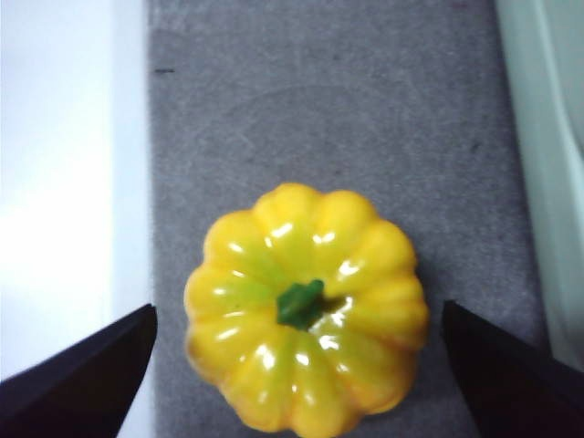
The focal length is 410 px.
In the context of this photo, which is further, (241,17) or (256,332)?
(241,17)

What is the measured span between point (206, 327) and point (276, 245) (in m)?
0.03

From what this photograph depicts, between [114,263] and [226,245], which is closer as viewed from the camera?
[226,245]

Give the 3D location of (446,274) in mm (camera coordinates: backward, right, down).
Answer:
(-167, 60, 23)

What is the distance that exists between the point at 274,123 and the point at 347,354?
0.11 m

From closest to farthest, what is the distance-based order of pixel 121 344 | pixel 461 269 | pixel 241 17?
1. pixel 121 344
2. pixel 461 269
3. pixel 241 17

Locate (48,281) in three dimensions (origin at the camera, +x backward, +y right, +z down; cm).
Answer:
(-17.4, -10.5, 2.7)

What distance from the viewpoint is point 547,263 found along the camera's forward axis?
136 mm

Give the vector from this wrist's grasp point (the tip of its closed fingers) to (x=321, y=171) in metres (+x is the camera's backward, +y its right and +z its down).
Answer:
(-0.053, 0.009, -0.050)

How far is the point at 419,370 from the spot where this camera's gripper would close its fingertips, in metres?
0.07

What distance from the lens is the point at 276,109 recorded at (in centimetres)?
18.2

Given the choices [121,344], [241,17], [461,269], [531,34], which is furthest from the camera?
[241,17]

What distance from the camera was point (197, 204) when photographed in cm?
17.6

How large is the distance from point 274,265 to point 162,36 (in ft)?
0.45

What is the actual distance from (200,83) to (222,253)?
102mm

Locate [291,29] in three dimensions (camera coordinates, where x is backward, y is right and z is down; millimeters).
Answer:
(-189, -4, -86)

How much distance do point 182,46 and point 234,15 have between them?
2.9cm

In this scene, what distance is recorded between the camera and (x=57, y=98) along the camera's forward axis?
0.19 m

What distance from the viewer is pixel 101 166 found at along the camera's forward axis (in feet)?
0.59

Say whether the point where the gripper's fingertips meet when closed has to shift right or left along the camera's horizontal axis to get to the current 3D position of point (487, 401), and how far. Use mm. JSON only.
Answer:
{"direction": "right", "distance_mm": 43}

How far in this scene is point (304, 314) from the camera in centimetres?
10.6

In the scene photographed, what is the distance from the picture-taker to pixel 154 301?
0.17 m

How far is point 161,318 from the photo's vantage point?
0.554 feet

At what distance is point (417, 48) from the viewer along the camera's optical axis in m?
0.18

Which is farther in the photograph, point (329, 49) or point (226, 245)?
point (329, 49)

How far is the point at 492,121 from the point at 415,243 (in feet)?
0.21

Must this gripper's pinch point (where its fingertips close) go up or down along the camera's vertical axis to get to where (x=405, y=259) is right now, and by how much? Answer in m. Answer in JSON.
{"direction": "up", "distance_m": 0.018}
